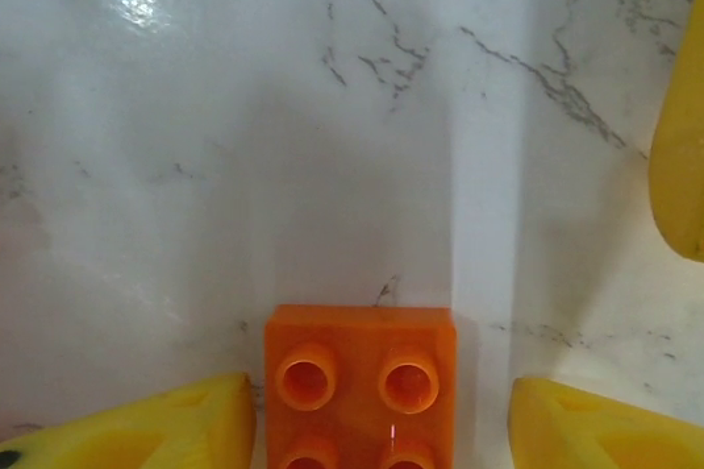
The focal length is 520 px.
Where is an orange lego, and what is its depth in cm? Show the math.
Pixel: (361, 377)
Opposite edges: (266, 410), (453, 410)
Apparent size = 453 − 266 = 187 px
True size ≈ 3.0 cm
Depth = focal length × true size / apparent size = 520 × 3.0 / 187 = 8.3 cm
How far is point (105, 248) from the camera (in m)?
0.09
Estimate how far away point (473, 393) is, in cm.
9.4
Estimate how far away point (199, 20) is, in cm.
8.8
